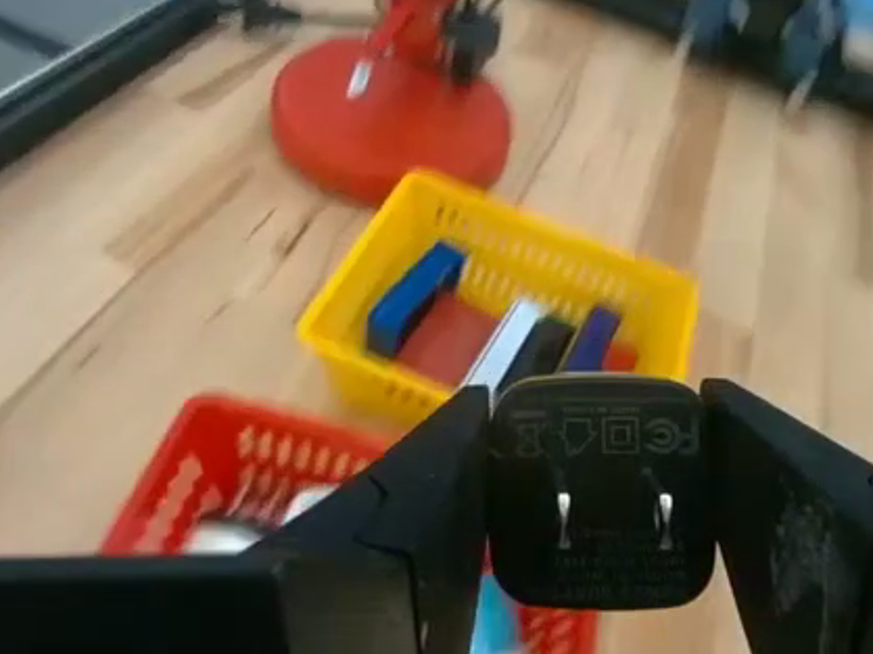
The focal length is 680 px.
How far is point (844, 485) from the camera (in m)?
0.069
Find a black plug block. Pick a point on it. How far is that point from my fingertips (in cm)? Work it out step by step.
Where the fingertips would meet: pixel (601, 407), depth ≈ 11.0 cm
Black plug block: pixel (596, 492), depth ≈ 9.3 cm
Forward = object depth − fingertip depth = 9.3 − 11.0 = -1.7 cm
Right of the fingertips ≈ -0.2 cm
Down from the fingertips ≈ 0.9 cm
Distance = √(forward² + right² + down²) = √((-1.7)² + (-0.2)² + 0.9²) = 1.9 cm
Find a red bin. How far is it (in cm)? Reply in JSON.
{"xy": [253, 481], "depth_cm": 25.7}
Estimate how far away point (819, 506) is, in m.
0.067
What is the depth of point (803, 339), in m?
0.406
